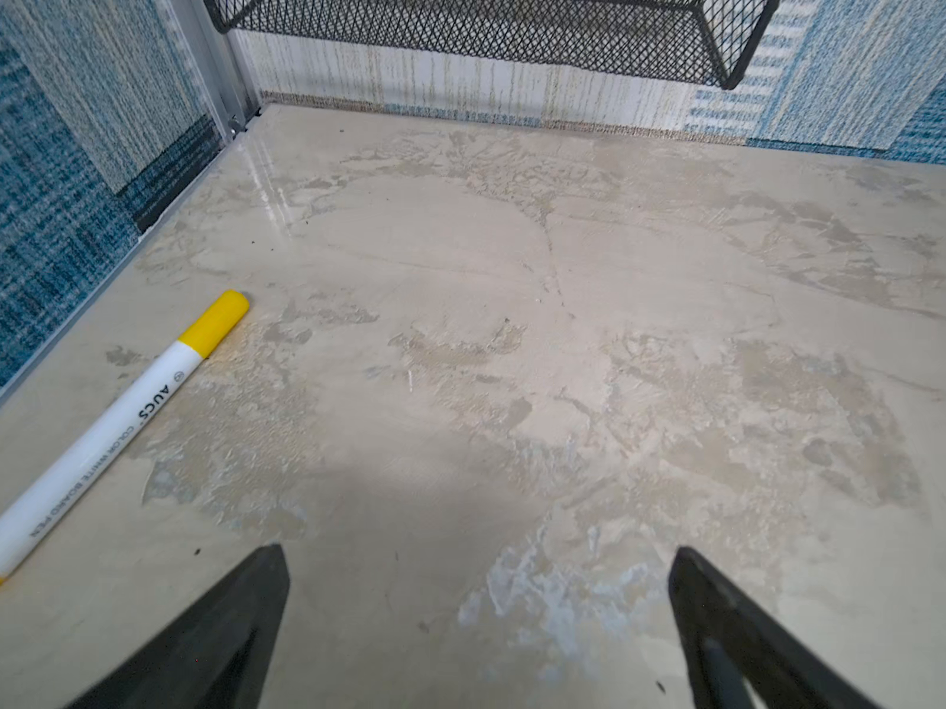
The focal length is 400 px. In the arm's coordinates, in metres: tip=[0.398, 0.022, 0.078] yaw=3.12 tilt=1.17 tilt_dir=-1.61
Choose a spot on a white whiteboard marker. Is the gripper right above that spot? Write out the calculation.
White whiteboard marker: at (106, 429)
Going straight down, the gripper lands at: (470, 614)
Offset right in the image ≈ -0.155 m
Offset up in the image ≈ 0.060 m
Image right, in the arm's axes = (cos(yaw), sin(yaw)) = (cos(3.12), sin(3.12)) = (-1.000, 0.022)
Image up, in the arm's axes = (-sin(yaw), cos(yaw)) = (-0.022, -1.000)
Move = offset right × image right + offset up × image up = -0.155 × (-1.000, 0.022) + 0.060 × (-0.022, -1.000) = (0.154, -0.063) m
New position = tip + move = (0.398, 0.022) + (0.154, -0.063) = (0.552, -0.041) m
Distance to move = √(0.154² + (-0.063)²) = 0.166 m
Lined up (within 0.02 m)? 0.166 ≥ 0.02, so no
